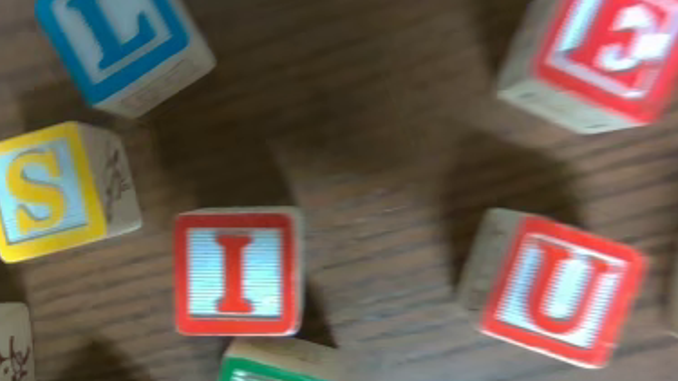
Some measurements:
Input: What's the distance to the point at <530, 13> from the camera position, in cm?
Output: The depth is 16.8 centimetres.
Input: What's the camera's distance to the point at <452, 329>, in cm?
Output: Looks like 17.2 centimetres.
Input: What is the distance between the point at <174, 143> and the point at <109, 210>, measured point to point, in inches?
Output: About 1.3 inches apart.
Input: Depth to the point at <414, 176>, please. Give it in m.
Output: About 0.171 metres.
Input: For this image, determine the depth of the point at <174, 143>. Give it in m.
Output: 0.170 metres from the camera.
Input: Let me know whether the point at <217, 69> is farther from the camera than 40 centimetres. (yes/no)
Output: No
